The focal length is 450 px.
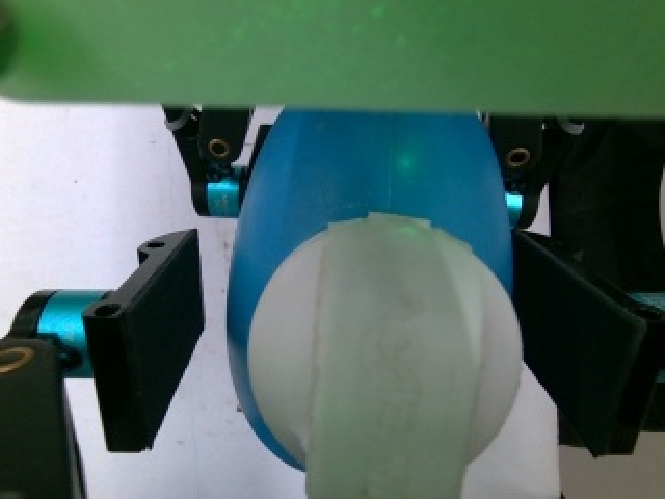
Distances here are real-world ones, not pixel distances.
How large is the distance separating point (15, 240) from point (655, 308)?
42.0cm

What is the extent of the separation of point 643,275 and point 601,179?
84 millimetres

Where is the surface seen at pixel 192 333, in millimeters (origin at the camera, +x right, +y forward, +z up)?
(-37, 118, -22)

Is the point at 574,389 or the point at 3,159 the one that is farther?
the point at 3,159

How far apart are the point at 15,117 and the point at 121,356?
370mm

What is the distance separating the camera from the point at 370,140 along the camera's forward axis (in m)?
0.081

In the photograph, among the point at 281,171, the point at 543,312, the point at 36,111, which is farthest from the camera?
the point at 36,111

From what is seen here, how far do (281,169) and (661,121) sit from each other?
0.381m

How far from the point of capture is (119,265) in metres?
0.360

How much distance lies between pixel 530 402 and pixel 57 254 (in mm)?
406

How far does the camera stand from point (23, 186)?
1.166 feet

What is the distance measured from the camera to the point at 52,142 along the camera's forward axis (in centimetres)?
35.5

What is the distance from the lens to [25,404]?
2.57 inches

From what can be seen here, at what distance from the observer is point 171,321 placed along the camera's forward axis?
0.103m

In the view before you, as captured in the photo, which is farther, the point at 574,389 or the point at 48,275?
the point at 48,275

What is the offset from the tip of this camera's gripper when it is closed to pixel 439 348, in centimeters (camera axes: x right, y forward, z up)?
(0.6, -6.9, -0.2)

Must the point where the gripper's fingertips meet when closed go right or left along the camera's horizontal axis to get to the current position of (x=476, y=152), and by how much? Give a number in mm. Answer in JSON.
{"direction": "right", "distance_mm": 21}

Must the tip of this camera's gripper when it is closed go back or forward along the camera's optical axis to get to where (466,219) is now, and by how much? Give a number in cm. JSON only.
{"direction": "back", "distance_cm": 4.1}

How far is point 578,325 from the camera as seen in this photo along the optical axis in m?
0.092

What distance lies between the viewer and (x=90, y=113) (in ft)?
1.164

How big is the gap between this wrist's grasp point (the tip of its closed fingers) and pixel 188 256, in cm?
4.2

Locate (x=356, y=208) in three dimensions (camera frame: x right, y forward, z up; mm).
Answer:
(4, 80, 7)

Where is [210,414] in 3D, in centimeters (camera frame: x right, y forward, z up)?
(-10.0, 36.6, -13.6)

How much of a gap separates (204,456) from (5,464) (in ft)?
1.145

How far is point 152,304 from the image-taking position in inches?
3.67

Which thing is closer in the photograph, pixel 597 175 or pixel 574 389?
pixel 574 389

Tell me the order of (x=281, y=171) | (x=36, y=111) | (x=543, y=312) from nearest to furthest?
(x=281, y=171) → (x=543, y=312) → (x=36, y=111)
